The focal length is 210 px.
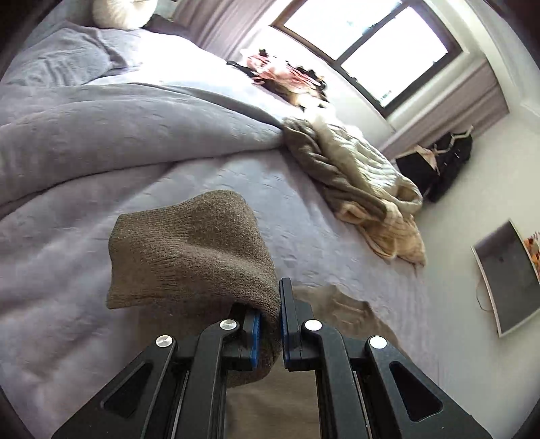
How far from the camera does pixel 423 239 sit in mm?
1457

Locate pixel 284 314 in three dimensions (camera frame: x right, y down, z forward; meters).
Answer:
(0.005, 0.037, 0.085)

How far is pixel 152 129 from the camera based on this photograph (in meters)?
0.25

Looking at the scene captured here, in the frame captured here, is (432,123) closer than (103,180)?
No

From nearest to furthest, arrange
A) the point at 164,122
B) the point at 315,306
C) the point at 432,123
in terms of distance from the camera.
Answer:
the point at 164,122 → the point at 315,306 → the point at 432,123

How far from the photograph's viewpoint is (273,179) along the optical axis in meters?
0.46

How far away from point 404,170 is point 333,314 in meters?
1.64

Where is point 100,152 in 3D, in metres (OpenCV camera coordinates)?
(-0.229, -0.103, 0.193)

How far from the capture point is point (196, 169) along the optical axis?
13.42 inches

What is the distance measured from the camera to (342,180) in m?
0.51

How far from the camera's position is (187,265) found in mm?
89

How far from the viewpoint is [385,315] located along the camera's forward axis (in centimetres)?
44.8

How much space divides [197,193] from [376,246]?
0.54 m

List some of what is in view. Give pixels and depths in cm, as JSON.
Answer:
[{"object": "rolled grey duvet", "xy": [118, 134], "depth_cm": 20.6}]

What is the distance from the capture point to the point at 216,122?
0.34m

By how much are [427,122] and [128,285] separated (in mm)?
2007

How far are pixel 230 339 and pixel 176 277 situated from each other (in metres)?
0.04

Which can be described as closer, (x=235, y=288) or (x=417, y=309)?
(x=235, y=288)
